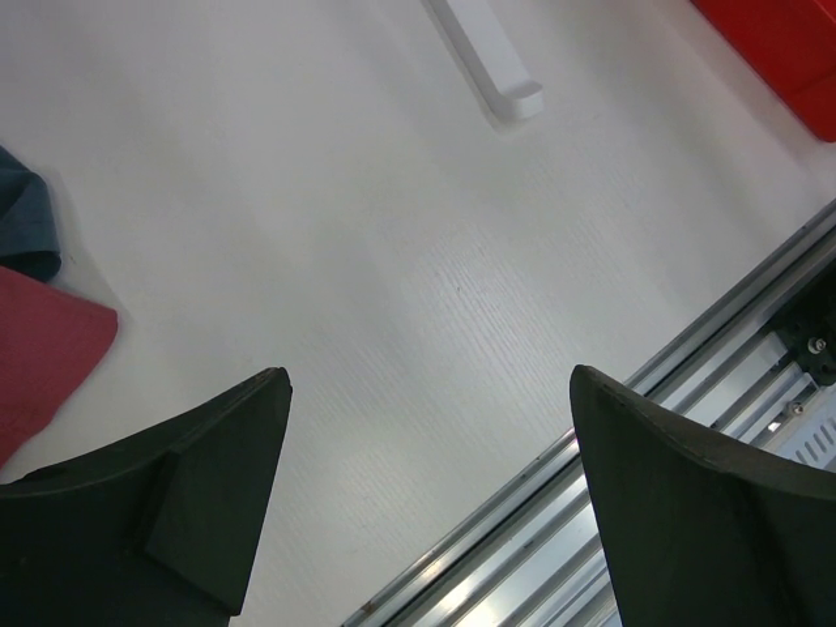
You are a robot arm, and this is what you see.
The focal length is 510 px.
Prompt: Please state whether the maroon garment at (56,333) is down or up from the red bin at (785,38) in the image frame.
Response: down

Prompt: Would a person carrying the maroon garment at (56,333) over to the red bin at (785,38) have to move it toward the right or the left side of the photo?
Response: right

Prompt: Hey, if I nudge the gripper 20 centimetres forward, are the fingertips going to end up short of the maroon garment at (56,333)?
Response: nope

Prompt: Would a 20 centimetres advance along the gripper axis leave the fingertips short of the level of the red bin at (785,38)?
Response: yep

